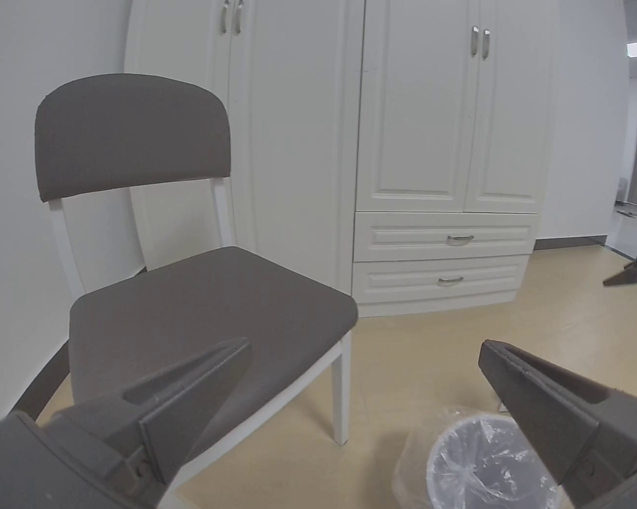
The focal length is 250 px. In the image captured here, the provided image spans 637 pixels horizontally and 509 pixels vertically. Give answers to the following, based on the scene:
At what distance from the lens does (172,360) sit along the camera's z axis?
0.899ft

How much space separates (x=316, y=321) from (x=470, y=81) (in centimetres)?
84.7

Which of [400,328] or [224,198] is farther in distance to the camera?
[400,328]

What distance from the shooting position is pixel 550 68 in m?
0.529

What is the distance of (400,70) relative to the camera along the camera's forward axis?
60.7cm

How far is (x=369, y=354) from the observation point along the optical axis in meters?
0.833

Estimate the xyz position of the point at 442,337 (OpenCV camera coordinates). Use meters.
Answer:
(0.451, 0.325, 0.863)

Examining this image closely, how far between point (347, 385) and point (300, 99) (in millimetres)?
738

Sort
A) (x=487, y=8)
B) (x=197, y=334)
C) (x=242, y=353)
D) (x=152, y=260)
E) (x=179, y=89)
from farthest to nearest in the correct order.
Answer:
(x=152, y=260), (x=487, y=8), (x=179, y=89), (x=197, y=334), (x=242, y=353)

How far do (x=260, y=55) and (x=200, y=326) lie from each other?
72.1cm

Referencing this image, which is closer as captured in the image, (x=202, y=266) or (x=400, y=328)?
(x=202, y=266)

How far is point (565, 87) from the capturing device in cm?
93.3

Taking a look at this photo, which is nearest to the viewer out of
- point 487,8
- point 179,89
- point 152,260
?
point 179,89

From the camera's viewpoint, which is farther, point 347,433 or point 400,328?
point 400,328

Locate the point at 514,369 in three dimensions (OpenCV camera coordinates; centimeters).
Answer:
(5.7, 3.7, 5.9)

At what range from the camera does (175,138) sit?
1.416ft

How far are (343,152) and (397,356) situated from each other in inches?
27.28

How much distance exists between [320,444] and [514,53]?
52.79 inches

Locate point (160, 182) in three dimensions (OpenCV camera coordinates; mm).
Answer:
(-315, -132, 452)

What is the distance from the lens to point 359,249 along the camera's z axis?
863 millimetres

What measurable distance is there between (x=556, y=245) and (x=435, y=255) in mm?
1515

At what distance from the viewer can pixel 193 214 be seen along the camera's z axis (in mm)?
815

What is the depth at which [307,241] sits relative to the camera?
855 mm
